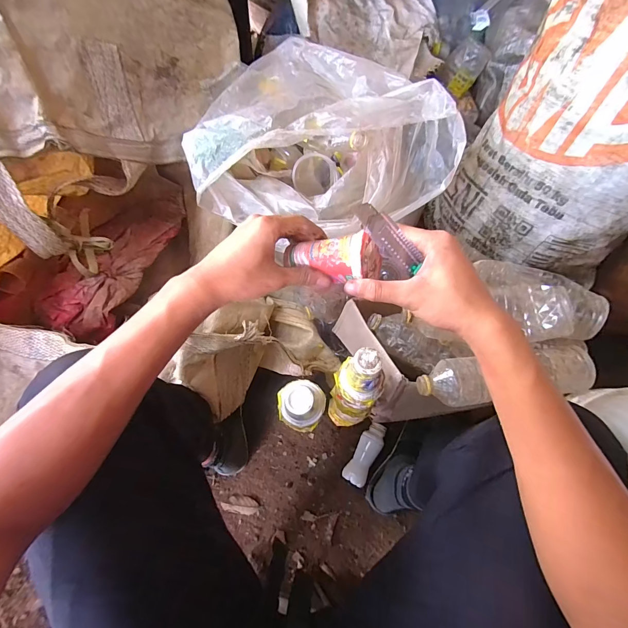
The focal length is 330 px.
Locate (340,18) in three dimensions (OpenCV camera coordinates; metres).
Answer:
(0.064, -0.717, 0.810)

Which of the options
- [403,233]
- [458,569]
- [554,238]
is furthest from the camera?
[554,238]

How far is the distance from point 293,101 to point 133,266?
48.6 centimetres

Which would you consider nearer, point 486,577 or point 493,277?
point 486,577

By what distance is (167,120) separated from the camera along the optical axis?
2.596 feet

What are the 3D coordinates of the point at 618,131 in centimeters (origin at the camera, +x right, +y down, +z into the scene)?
(47.0, -28.2, 51.4)

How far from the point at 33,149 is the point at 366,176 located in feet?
1.89

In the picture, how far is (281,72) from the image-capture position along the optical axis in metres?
0.67

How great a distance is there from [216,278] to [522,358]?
274mm

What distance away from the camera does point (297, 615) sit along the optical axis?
419 mm

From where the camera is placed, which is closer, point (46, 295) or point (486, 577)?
point (486, 577)

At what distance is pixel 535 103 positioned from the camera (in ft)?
1.88

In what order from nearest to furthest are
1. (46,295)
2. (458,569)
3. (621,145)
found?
(458,569), (621,145), (46,295)

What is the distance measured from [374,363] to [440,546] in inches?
8.68

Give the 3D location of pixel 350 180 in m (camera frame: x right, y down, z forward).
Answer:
(0.063, -0.229, 0.574)

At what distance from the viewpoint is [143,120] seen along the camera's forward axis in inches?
29.75

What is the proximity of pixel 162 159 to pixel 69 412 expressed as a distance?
0.69 metres

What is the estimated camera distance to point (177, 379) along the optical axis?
0.62 meters

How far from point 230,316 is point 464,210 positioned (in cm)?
54.4

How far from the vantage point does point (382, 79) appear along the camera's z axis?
0.55 meters

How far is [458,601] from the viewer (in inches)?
13.96

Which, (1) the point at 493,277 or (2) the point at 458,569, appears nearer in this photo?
(2) the point at 458,569

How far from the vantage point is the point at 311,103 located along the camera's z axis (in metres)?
0.56
